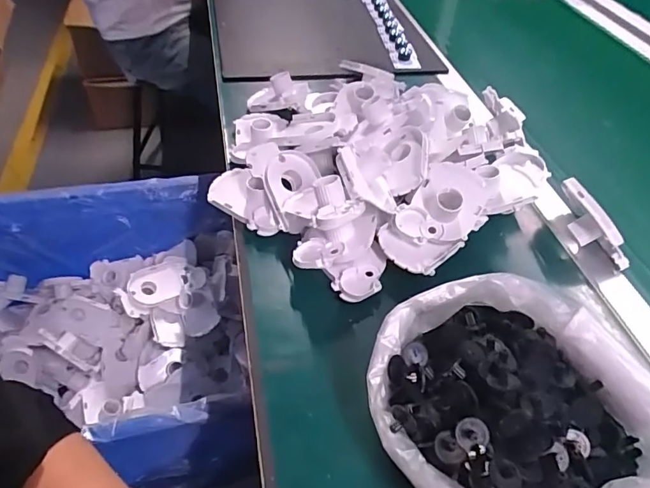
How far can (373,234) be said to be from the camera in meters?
0.443

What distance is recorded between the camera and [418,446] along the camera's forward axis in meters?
0.299

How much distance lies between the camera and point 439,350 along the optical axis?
35.4 cm

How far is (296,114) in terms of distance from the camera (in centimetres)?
58.9

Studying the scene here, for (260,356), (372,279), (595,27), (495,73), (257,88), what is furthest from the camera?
(495,73)

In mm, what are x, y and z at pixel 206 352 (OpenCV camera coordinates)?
(-198, 183, 783)

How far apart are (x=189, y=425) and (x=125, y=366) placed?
289mm

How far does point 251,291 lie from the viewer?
43.2 cm

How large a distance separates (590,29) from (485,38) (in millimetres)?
276

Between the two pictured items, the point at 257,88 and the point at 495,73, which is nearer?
the point at 257,88

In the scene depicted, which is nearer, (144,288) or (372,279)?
(372,279)

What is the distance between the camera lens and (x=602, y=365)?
0.317 meters

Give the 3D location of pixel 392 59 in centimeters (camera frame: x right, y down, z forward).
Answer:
(10.7, -29.0, 73.5)

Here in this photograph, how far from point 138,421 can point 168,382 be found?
0.214 meters

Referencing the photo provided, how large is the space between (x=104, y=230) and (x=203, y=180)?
18.3cm

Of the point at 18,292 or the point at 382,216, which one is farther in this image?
the point at 18,292

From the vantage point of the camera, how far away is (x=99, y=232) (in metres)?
0.771

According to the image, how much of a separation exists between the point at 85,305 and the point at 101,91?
120.2 centimetres

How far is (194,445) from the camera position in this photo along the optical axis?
55.8 centimetres

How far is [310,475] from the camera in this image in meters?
0.332

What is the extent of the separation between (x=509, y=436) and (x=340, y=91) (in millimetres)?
441

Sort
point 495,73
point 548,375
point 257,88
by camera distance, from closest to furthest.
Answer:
point 548,375 < point 257,88 < point 495,73

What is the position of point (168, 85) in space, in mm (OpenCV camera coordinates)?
(-372, -376, 1107)
